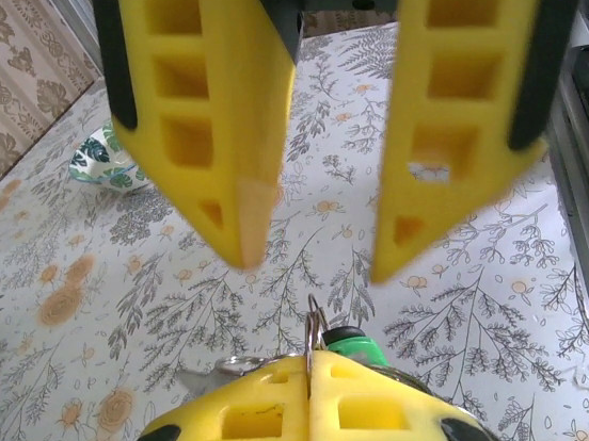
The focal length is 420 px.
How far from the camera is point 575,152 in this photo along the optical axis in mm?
341

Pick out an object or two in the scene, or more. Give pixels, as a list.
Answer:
- small metal keyring (311, 324)
- green-headed key (354, 342)

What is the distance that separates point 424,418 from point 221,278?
308mm

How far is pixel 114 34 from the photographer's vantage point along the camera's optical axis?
76 millimetres

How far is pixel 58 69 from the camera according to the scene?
0.73 metres

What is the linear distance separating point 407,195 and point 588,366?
0.23 m

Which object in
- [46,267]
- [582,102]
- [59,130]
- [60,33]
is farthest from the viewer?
[60,33]

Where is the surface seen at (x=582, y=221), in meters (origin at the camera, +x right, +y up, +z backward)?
(0.212, 0.000, -0.299)

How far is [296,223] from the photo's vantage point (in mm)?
379

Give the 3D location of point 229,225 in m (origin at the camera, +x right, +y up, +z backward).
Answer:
(-0.013, -0.001, -0.083)

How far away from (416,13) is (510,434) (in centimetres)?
23.8

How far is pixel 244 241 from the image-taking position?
0.282ft

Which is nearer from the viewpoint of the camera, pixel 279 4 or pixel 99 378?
pixel 279 4

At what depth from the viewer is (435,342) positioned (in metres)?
0.27

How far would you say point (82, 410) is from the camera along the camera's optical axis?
31.1 centimetres

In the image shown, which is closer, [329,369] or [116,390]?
[329,369]

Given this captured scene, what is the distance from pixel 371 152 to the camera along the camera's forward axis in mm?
413
